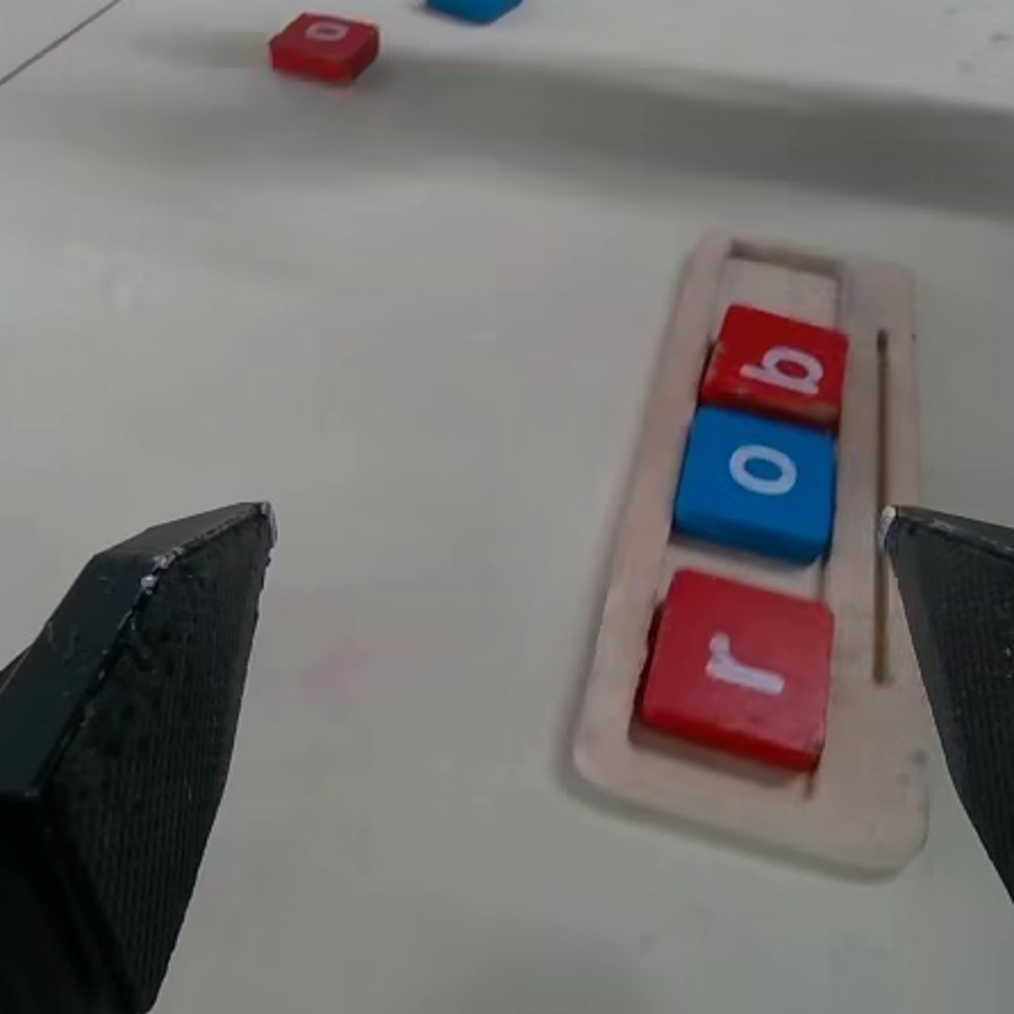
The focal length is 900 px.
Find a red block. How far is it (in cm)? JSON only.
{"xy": [737, 678], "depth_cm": 15.7}
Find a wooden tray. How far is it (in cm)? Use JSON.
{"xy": [853, 819], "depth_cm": 15.0}
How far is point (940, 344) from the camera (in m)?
0.236
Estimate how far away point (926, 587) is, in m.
0.094
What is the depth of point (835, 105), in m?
0.326
